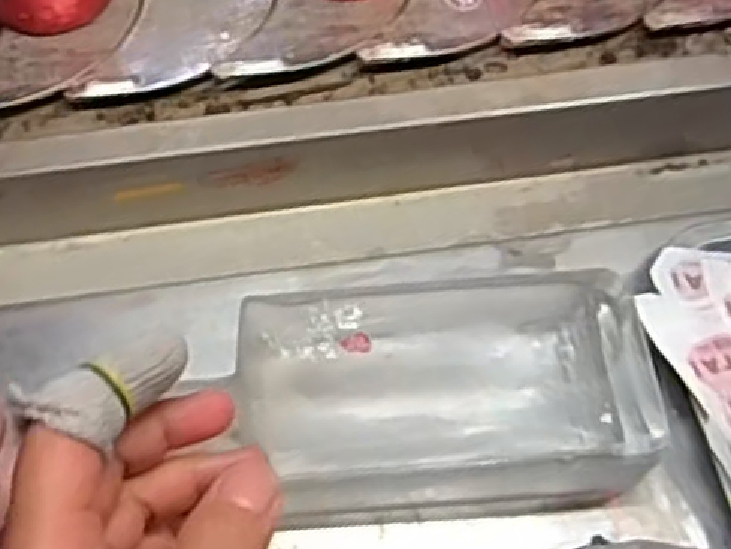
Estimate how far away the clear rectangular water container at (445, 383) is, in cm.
45.4
